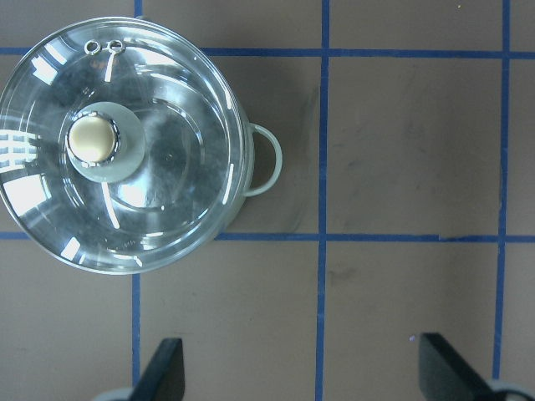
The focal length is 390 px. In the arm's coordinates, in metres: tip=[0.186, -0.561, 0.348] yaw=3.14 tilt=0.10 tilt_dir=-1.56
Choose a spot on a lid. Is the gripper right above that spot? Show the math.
Lid: at (123, 173)
Where the gripper would land: (280, 248)
Offset right in the image ≈ -0.137 m
Offset up in the image ≈ 0.086 m
Image right, in the arm's axes = (cos(yaw), sin(yaw)) = (cos(3.14), sin(3.14)) = (-1.000, 0.002)
Image up, in the arm's axes = (-sin(yaw), cos(yaw)) = (-0.002, -1.000)
Move = offset right × image right + offset up × image up = -0.137 × (-1.000, 0.002) + 0.086 × (-0.002, -1.000) = (0.137, -0.086) m
Goal = tip + move = (0.186, -0.561) + (0.137, -0.086) = (0.323, -0.647) m
Length of the move = √(0.137² + (-0.086)²) = 0.162 m
Lined up (within 0.02 m)? 0.162 ≥ 0.02, so no
